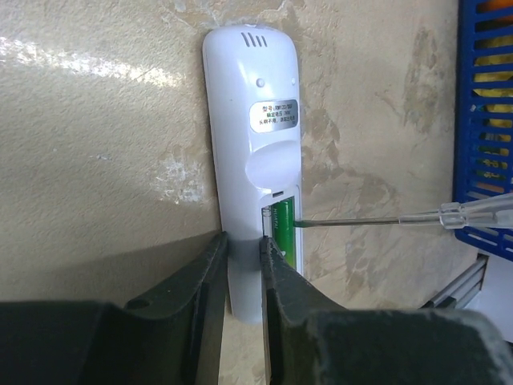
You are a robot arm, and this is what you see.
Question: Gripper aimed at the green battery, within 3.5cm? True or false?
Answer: true

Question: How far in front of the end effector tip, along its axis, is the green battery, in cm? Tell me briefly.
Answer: 0.7cm forward.

